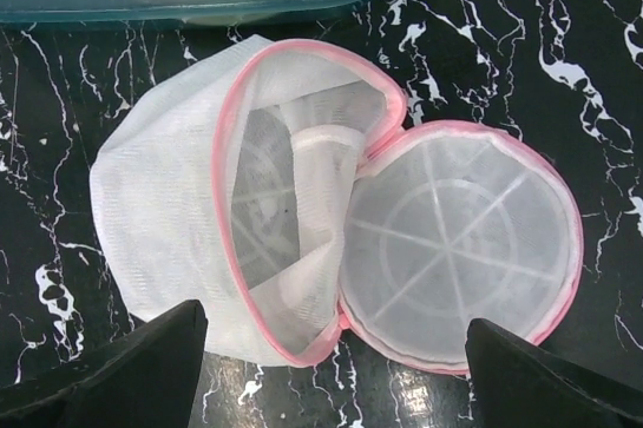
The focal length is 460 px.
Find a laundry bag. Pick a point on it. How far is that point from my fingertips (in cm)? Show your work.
Where the fingertips would meet: at (331, 330), depth ≈ 14.9 cm
Laundry bag: at (266, 191), depth ≈ 31.9 cm
Ahead = object depth - fingertip depth = 31.9 - 14.9 = 17.0 cm
Right of the fingertips ≈ -4.7 cm
Down from the fingertips ≈ -7.4 cm
Distance = sqrt(ahead^2 + right^2 + down^2) = sqrt(17.0^2 + (-4.7)^2 + (-7.4)^2) = 19.1 cm
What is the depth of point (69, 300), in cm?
33.8
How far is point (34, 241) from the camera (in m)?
0.337
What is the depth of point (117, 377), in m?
0.093
